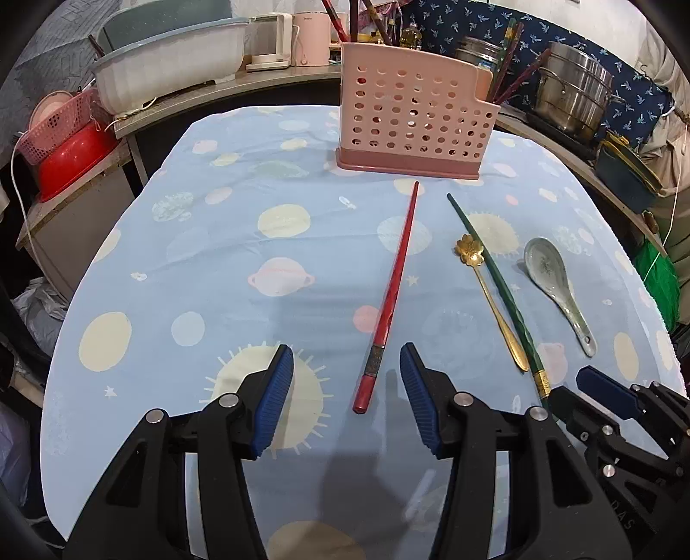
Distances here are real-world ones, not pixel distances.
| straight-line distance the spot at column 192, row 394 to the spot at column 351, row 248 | 15.2 centimeters. |
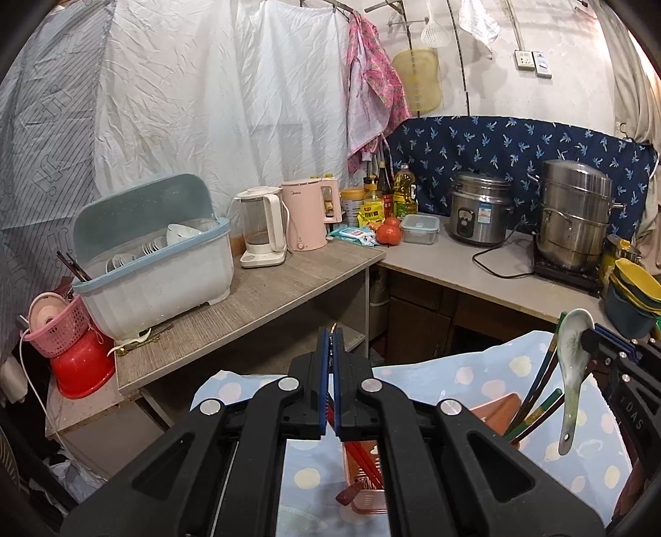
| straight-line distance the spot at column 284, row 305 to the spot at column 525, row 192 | 109.1 centimeters. |
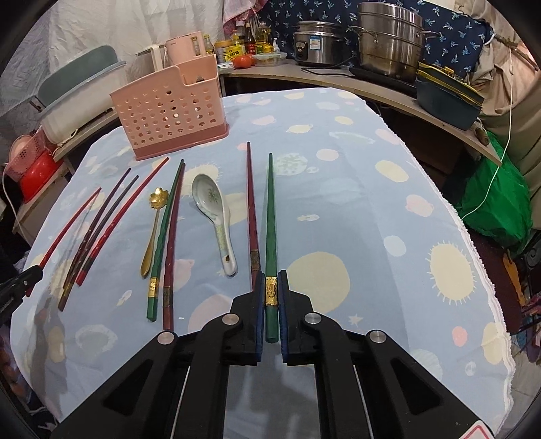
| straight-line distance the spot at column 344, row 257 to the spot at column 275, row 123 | 27.7 centimeters. |
